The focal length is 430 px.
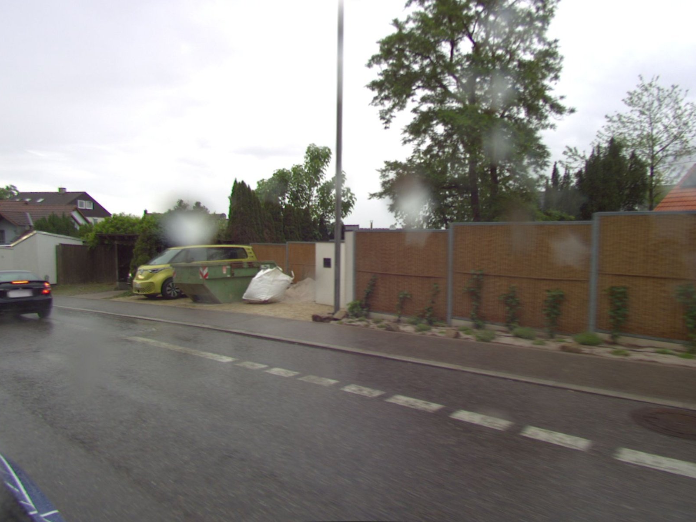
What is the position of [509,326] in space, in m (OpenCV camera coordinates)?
(2.84, 1.13, 7.57)

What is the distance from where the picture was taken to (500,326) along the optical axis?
746cm

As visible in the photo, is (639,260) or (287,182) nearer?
(639,260)

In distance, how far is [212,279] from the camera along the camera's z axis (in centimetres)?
1316

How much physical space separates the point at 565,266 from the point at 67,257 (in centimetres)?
2422

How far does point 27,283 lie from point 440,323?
10079 mm

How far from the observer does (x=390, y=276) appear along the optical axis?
30.5ft

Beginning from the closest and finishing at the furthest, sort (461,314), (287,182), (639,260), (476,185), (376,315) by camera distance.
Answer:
(639,260)
(461,314)
(376,315)
(476,185)
(287,182)

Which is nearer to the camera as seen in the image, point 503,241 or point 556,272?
point 556,272

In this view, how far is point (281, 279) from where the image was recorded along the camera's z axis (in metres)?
13.3

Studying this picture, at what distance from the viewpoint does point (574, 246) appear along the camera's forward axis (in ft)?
22.3

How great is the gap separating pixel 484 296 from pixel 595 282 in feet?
6.11

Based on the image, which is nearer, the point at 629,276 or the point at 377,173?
the point at 629,276

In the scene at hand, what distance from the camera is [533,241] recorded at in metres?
7.21

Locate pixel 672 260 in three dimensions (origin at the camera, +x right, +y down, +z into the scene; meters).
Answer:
(4.53, 0.00, 5.95)

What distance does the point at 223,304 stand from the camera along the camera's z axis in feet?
41.2

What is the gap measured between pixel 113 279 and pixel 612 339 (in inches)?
971

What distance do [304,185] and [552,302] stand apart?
22976 mm

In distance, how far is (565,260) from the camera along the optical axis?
6.91m

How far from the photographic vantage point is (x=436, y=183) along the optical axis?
55.2 feet

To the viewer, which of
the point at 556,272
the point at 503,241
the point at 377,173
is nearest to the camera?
the point at 556,272

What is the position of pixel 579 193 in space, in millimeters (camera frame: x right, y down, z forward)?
(11885, -3347, 21985)

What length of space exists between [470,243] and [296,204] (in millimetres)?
21485
